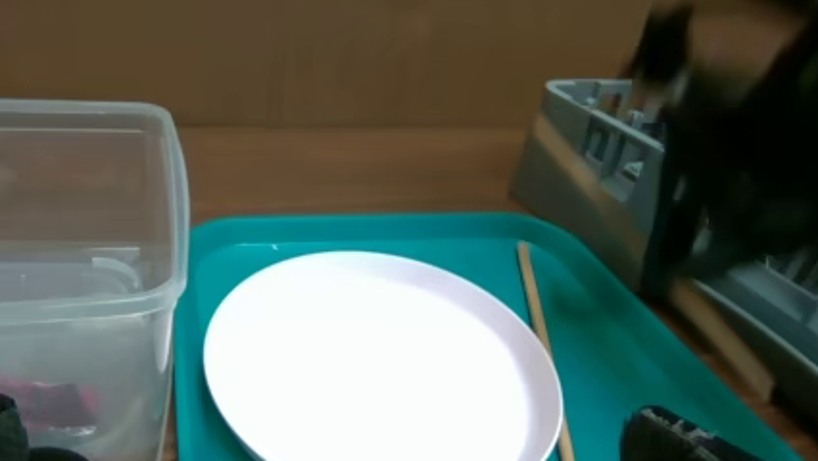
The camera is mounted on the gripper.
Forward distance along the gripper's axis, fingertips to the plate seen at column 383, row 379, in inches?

7.5

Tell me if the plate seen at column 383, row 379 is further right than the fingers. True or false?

True.

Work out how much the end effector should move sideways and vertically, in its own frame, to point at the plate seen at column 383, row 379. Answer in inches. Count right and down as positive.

(1.2, 6.2)

